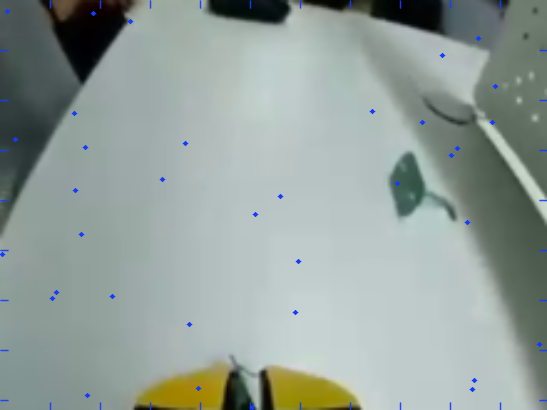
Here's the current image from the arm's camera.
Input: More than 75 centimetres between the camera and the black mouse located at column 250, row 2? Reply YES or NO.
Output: NO
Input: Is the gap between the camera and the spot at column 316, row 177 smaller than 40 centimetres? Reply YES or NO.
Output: YES
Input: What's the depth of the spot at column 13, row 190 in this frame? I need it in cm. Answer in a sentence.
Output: It's about 19.1 centimetres away.
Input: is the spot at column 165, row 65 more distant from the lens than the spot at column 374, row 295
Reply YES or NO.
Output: YES
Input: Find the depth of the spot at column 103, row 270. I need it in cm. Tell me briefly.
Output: About 15.6 centimetres from the camera.
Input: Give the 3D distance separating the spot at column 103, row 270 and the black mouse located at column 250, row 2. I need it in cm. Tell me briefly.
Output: About 36.0 centimetres.
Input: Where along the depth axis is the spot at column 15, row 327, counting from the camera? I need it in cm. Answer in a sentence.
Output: It's 12.6 centimetres away.
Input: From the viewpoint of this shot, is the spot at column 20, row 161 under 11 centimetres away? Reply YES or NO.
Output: NO
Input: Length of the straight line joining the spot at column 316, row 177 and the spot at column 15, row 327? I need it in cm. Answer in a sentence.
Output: It comes to 17.8 centimetres.
